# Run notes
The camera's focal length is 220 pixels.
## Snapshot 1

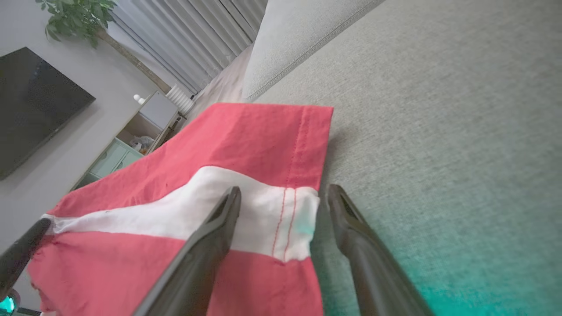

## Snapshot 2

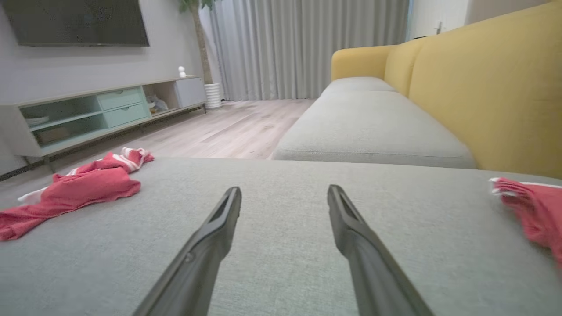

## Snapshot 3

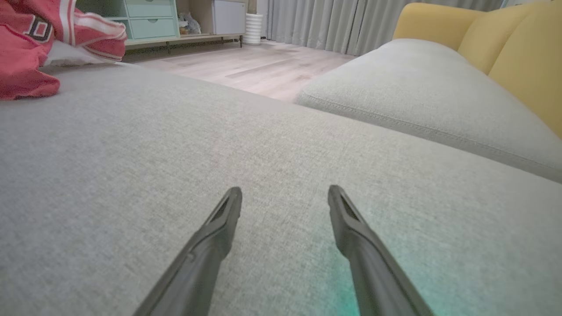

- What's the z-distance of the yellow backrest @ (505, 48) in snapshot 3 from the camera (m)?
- 0.941 m.
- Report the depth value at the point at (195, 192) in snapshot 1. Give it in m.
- 0.125 m.
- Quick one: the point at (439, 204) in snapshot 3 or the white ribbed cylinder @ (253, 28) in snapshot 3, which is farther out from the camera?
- The white ribbed cylinder @ (253, 28) in snapshot 3.
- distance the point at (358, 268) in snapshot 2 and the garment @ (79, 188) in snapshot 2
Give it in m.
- 0.433 m.
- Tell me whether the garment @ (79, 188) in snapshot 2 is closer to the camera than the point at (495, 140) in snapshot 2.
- Yes.
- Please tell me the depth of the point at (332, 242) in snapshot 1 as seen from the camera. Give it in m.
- 0.104 m.
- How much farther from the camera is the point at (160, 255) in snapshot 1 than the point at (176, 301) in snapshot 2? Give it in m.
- 0.076 m.
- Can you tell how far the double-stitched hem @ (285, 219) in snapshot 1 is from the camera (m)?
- 0.111 m.
